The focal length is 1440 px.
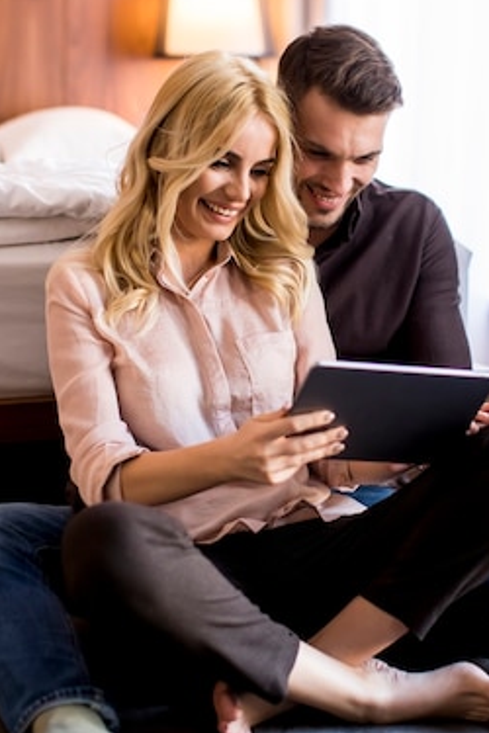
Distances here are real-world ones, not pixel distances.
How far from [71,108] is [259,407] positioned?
2.44 metres

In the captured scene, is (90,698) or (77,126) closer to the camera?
(90,698)

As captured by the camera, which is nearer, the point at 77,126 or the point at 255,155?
the point at 255,155

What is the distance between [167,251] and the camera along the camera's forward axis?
5.77 feet

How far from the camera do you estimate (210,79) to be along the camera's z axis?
1717 millimetres

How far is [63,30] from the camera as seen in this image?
14.0 ft

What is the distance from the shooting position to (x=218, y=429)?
177cm

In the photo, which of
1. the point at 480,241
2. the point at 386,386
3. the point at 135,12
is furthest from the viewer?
the point at 135,12

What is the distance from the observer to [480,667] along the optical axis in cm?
192

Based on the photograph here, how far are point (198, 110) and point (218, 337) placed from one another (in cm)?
28

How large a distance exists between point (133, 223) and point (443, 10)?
192cm

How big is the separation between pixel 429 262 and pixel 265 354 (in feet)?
1.17

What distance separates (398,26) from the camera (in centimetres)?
368

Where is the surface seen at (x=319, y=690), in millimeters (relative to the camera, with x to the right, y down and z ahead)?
(85, 367, 1647)

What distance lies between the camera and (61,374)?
1.72 meters

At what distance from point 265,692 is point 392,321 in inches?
24.6

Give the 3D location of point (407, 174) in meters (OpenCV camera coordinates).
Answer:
(0.42, -0.50, 3.69)

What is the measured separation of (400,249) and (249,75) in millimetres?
402

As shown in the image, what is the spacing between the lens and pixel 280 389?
180 centimetres

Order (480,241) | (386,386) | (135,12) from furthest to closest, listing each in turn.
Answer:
(135,12) > (480,241) > (386,386)

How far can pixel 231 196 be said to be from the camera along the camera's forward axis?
5.68 feet

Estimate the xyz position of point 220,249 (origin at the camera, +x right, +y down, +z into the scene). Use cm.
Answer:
(-3, -15, 183)

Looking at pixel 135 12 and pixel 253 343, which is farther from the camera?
pixel 135 12
